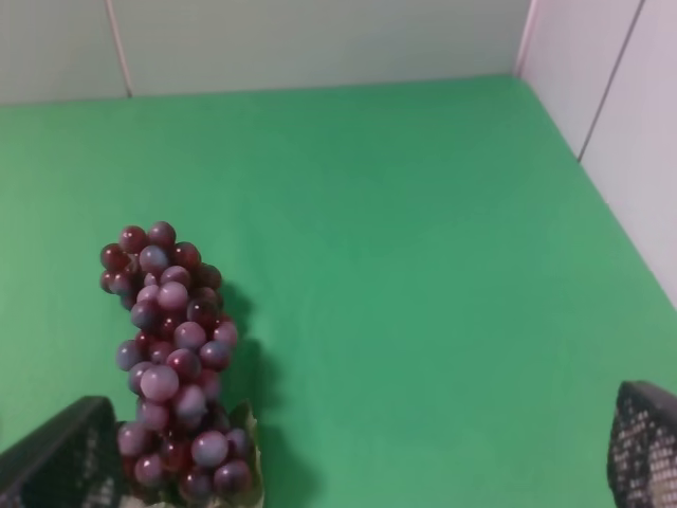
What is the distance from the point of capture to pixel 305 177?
0.596 metres

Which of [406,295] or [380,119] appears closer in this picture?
[406,295]

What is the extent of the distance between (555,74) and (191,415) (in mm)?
520

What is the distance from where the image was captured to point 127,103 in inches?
26.35

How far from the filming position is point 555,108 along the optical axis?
67.6cm

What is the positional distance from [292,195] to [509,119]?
258mm

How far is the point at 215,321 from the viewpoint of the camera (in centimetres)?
40.3

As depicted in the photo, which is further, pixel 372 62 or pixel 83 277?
pixel 372 62

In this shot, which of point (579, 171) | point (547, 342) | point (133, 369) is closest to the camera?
point (133, 369)

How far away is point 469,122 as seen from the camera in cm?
67.2

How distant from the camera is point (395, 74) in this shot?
2.362 ft

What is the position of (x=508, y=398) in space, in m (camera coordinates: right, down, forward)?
(0.112, 0.096, 0.435)

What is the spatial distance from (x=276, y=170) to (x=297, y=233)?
8.7 centimetres

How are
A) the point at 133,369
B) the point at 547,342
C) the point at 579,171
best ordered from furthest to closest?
the point at 579,171 → the point at 547,342 → the point at 133,369

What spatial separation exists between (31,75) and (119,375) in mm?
369

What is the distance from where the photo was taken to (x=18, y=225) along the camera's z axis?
53.5cm

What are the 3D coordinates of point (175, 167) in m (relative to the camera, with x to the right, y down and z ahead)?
(-0.153, -0.081, 0.597)

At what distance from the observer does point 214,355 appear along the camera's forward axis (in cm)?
38.2

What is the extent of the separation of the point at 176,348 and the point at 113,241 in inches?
6.89

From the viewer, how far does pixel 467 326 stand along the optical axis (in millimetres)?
478

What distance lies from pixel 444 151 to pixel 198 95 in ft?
0.875

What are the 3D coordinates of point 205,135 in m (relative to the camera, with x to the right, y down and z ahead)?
(-0.132, -0.117, 0.634)

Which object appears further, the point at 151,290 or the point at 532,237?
the point at 532,237
